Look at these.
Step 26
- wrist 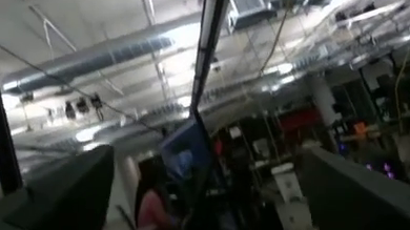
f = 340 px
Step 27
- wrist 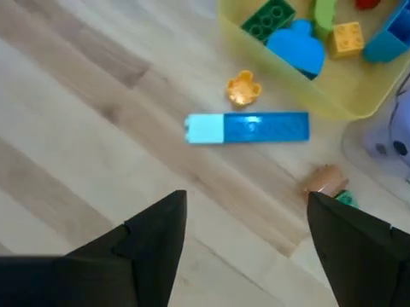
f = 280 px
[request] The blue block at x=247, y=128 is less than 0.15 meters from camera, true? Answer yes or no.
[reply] no
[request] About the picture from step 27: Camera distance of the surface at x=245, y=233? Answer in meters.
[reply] 0.31
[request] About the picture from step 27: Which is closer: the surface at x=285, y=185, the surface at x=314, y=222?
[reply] surface at x=314, y=222
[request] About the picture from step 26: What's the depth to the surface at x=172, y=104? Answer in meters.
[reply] 5.55
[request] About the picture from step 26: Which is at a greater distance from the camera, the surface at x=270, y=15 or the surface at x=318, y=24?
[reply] surface at x=318, y=24
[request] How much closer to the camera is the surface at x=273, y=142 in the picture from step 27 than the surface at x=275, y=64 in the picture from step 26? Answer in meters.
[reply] 5.16
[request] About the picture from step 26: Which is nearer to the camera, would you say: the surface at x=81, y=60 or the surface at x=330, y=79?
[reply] surface at x=81, y=60
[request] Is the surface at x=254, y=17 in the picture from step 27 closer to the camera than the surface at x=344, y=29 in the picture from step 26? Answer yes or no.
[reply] yes
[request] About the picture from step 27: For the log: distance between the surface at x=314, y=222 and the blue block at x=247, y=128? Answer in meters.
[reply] 0.22
